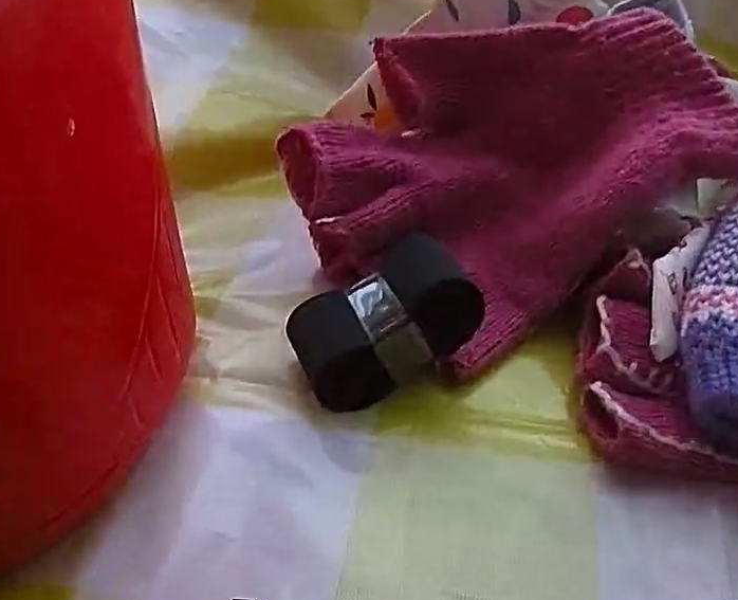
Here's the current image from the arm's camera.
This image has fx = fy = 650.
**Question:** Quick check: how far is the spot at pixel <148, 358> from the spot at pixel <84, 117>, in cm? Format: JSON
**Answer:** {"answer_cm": 5.8}

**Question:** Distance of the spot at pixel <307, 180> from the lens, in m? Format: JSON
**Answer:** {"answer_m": 0.193}

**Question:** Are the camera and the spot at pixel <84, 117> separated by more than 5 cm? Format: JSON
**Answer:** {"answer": true}

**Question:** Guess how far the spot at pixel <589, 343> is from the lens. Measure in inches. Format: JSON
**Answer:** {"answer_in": 6.8}

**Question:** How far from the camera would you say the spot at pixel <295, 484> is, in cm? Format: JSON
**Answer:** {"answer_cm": 14.6}

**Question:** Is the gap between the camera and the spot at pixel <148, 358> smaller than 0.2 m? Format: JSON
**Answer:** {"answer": true}

